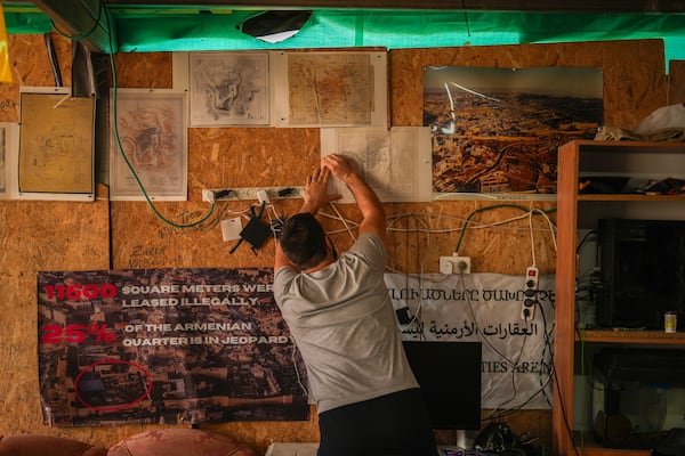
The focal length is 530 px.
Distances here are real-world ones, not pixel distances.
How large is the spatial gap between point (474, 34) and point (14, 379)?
286 cm

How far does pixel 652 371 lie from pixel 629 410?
218mm

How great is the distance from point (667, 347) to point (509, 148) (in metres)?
1.20

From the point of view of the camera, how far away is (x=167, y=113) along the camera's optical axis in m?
2.61

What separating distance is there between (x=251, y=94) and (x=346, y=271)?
110cm

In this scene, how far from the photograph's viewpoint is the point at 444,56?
2607 mm

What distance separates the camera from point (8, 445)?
2.31 metres

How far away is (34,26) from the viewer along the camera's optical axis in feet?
8.44

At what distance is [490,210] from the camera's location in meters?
2.62

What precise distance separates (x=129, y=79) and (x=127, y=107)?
14 cm

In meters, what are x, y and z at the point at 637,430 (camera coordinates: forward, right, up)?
(2.32, 1.29, -0.89)

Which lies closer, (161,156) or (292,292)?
(292,292)

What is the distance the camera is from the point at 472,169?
2.61m

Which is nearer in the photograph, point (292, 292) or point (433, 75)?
point (292, 292)

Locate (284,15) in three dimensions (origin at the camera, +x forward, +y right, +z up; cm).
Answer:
(259, -28, 104)

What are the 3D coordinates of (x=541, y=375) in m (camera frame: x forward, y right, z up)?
(2.59, 0.97, -0.72)

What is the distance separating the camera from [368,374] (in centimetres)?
198

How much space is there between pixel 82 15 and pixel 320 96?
1.08 meters

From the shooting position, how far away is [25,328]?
8.56ft

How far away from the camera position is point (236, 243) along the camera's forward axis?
103 inches

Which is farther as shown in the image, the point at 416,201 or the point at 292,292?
the point at 416,201
